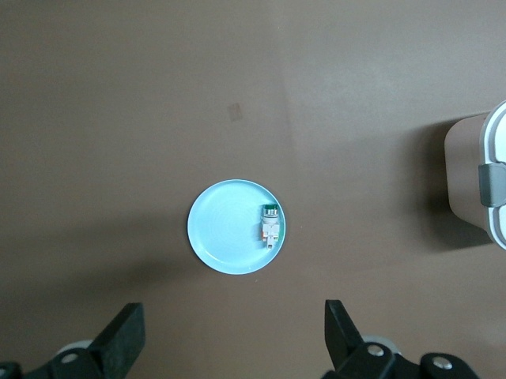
Q: What's the left-right separation from the fingertips to the light blue plate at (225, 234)?
A: 0.048 meters to the left
Q: With 0.27 meters more along my pointing direction, would I still be short of the light blue plate?
A: yes
